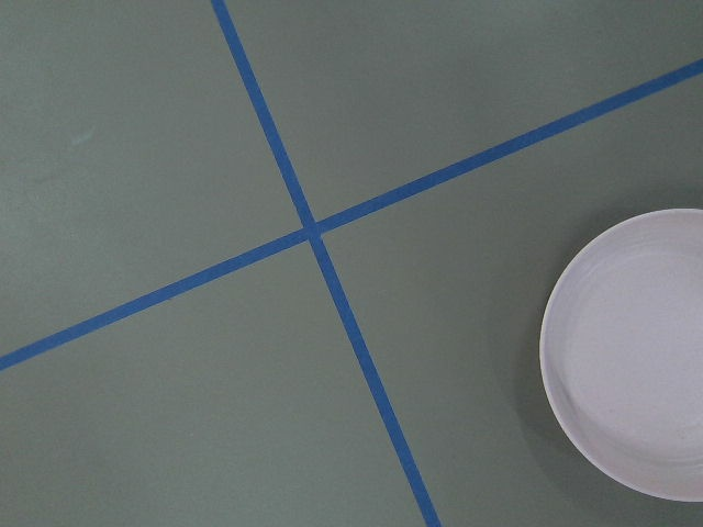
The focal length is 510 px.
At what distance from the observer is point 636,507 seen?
0.370m

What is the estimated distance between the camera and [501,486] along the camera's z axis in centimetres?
37.7

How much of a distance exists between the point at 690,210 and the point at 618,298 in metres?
0.076

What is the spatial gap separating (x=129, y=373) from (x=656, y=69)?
1.530 feet

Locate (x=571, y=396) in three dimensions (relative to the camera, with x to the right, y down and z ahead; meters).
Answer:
(0.159, 0.095, 0.369)

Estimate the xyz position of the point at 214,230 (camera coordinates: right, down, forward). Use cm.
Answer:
(-10.7, -2.8, 39.9)

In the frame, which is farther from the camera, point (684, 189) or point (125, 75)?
point (125, 75)

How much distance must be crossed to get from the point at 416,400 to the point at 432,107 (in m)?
0.224

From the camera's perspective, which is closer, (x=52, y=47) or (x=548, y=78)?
(x=548, y=78)

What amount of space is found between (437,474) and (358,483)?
5.9 centimetres

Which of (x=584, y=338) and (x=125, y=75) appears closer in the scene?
(x=584, y=338)

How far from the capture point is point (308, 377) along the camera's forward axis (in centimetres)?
38.9

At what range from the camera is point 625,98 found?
0.385 metres

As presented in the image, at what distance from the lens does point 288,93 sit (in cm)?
40.1

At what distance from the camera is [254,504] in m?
0.387

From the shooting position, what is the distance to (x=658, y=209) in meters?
0.379

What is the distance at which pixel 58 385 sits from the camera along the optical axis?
400 millimetres

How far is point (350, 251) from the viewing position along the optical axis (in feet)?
1.286

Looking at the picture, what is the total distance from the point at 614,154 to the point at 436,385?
220 mm

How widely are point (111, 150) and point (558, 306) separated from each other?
0.362 metres

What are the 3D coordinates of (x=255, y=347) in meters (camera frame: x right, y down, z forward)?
(-0.074, 0.063, 0.392)
